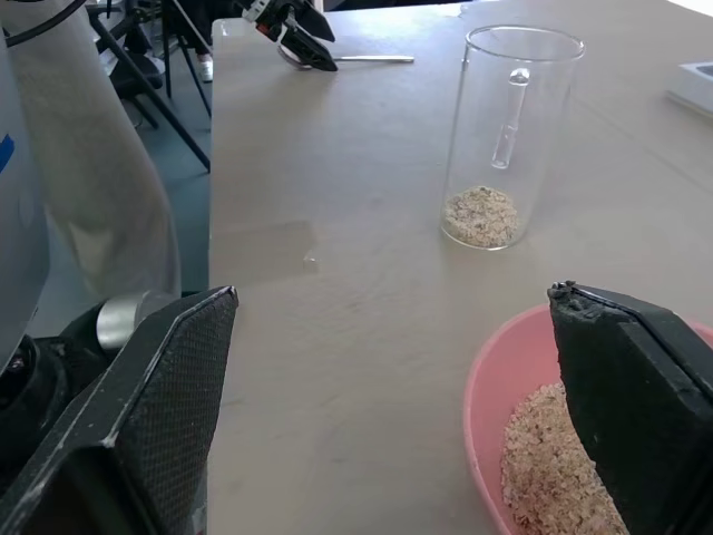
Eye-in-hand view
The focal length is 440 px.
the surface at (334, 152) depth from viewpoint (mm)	409
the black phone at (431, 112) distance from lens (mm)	No black phone in view
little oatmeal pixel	(481, 216)
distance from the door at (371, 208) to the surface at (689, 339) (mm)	No door in view
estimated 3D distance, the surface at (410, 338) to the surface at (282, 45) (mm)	432
